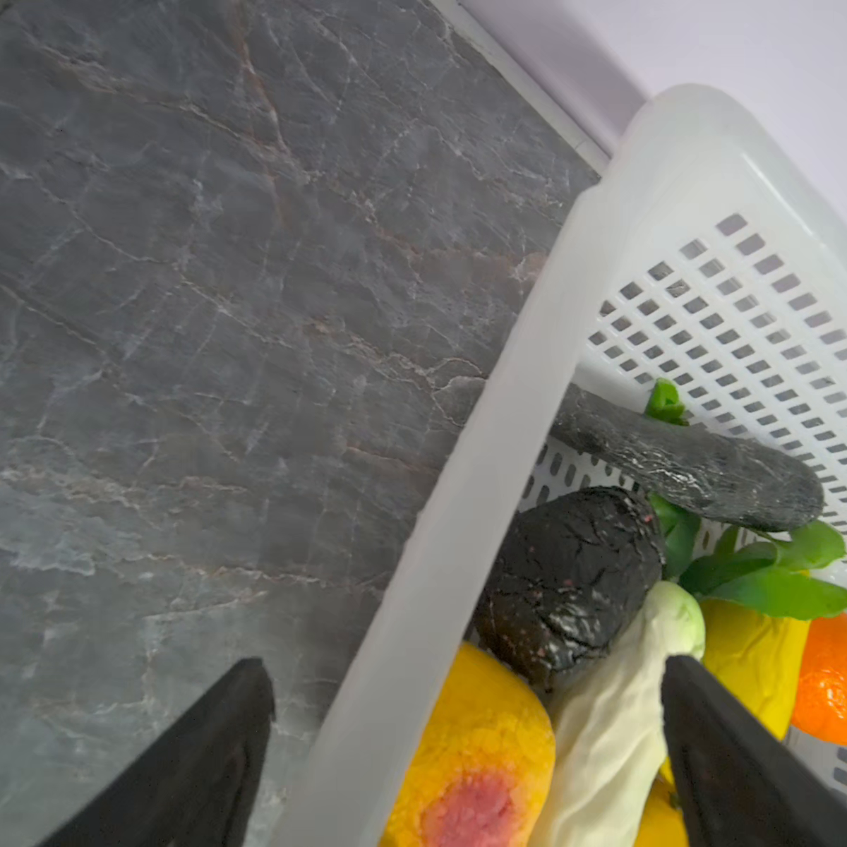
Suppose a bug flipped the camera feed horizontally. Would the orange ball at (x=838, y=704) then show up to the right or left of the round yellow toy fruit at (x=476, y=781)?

left

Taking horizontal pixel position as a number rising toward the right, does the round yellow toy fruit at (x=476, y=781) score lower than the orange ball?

yes

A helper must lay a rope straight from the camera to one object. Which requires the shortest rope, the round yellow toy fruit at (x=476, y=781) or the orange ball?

the round yellow toy fruit

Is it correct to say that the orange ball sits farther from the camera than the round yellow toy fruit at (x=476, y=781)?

yes

